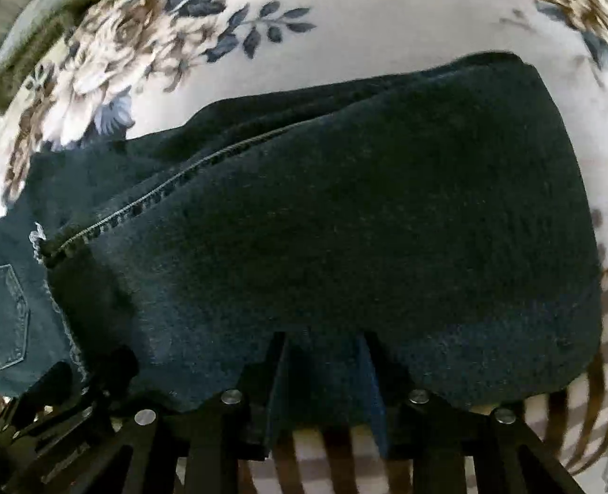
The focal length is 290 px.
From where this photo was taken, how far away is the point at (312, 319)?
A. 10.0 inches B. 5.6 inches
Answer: B.
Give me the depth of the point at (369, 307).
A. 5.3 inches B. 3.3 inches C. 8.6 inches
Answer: A.
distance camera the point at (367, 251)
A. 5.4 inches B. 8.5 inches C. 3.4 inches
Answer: A.
